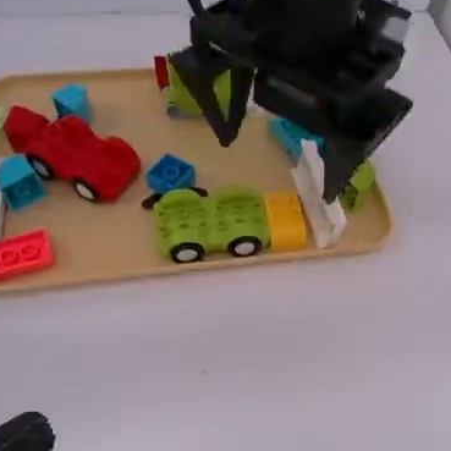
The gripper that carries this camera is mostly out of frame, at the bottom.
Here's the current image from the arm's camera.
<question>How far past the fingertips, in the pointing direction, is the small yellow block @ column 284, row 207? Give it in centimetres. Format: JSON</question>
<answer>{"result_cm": 33.9}</answer>
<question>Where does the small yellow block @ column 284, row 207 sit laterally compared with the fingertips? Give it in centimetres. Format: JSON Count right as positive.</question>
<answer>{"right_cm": 0.2}</answer>
